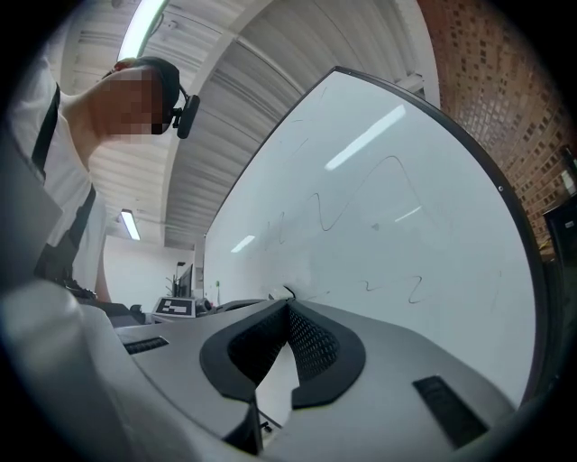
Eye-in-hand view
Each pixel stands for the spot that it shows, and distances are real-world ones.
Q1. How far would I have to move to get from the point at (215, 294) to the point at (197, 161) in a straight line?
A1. Roughly 193.1 cm.

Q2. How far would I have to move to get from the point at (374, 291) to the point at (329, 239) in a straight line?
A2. Roughly 10.0 cm.

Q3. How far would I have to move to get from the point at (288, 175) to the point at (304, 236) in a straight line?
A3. Roughly 16.7 cm.

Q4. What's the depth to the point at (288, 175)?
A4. Roughly 32.5 cm.

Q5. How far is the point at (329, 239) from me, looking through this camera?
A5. Roughly 21.2 cm.

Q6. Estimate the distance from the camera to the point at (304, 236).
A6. Roughly 25.3 cm.

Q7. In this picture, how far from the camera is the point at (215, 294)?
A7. Roughly 61.4 cm.

